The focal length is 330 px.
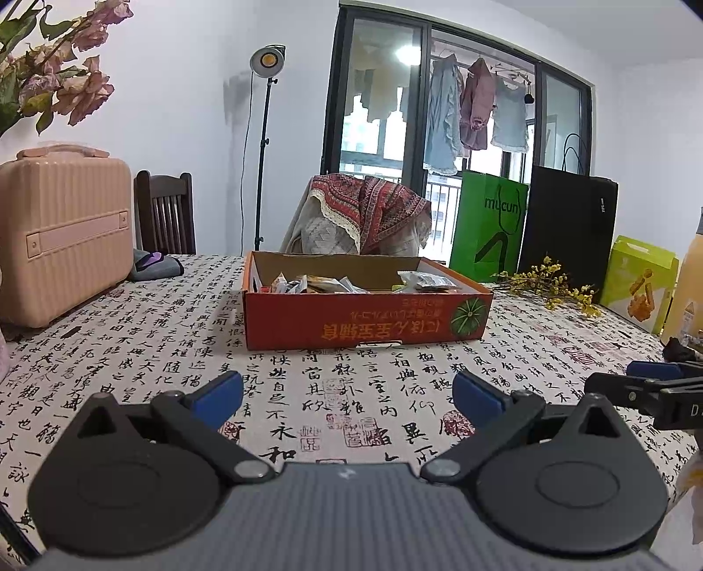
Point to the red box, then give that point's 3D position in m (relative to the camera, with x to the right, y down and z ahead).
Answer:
(365, 314), at (0.019, 0.025, 0.379)

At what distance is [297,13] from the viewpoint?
1.560 metres

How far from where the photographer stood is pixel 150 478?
0.048 m

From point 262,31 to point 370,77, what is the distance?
1.211 m

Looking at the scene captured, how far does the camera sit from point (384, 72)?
2312 millimetres

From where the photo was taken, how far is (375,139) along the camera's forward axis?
112.10 inches

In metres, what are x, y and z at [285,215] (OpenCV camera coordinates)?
(-0.379, -0.468, 1.919)

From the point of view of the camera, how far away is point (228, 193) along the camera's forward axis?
1.876 meters

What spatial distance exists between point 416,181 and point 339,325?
202.1cm

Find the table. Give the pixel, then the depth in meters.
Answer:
(132, 334), 0.354 meters

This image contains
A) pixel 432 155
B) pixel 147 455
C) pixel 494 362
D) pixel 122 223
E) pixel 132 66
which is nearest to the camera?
pixel 147 455

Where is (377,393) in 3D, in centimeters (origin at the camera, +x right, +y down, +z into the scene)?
(2.8, 9.8, 30.8)

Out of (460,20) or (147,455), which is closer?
(147,455)

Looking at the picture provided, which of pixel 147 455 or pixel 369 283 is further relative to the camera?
pixel 369 283

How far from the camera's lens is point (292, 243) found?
1.389m

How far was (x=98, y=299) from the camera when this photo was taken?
43.9cm

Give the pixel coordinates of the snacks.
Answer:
(321, 285)

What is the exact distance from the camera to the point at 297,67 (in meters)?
1.681

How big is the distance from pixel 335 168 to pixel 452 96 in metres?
1.393

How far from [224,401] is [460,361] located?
0.327 meters
